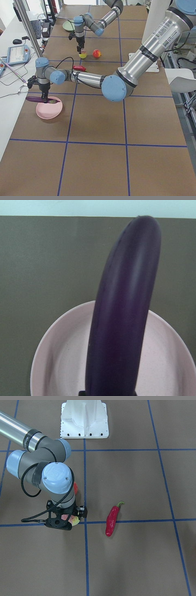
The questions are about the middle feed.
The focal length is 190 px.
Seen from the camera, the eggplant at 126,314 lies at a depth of 8.8 cm.
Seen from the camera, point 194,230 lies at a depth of 26.9 cm.
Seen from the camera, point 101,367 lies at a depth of 9.2 cm.
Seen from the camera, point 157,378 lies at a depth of 24.0 cm.
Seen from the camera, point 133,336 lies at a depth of 9.0 cm.
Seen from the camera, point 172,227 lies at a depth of 27.5 cm.
